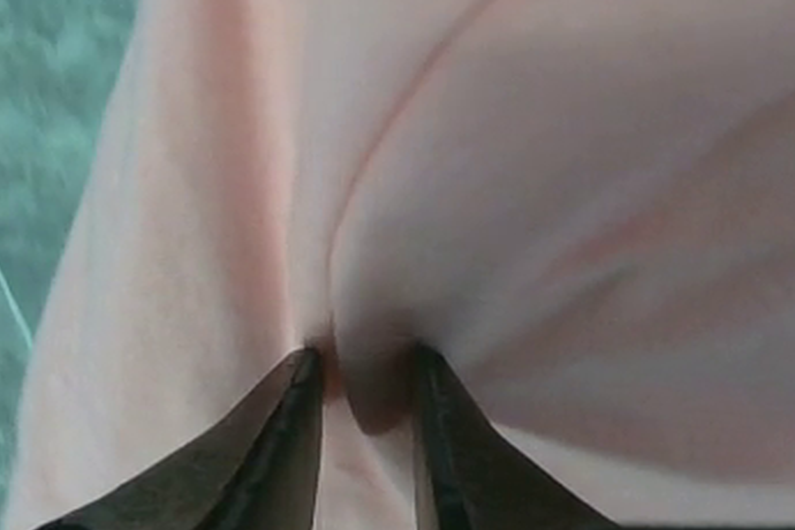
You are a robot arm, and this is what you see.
Operator check: the pink cloth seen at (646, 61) left or right of TCP?

right

please estimate depth for the pink cloth
In centimeters, please.

12.1

